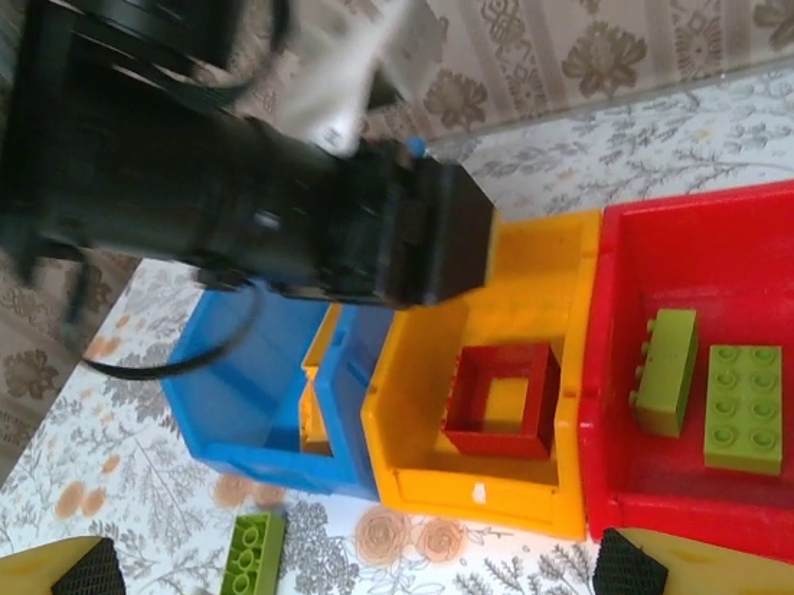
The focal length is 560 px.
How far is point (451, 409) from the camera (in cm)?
36.3
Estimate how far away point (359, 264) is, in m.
0.21
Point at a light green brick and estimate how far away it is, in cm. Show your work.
Location: (666, 375)
Edge pixels: (652, 434), (676, 310)
Apparent size = sqrt((676 - 652)^2 + (434 - 310)^2) = 126 px
Physical size: about 7.1 cm
Depth = focal length * physical size / apparent size = 560 * 7.1 / 126 = 31.6 cm
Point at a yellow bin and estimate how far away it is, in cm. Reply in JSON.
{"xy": [535, 298], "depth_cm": 39.7}
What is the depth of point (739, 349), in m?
0.30
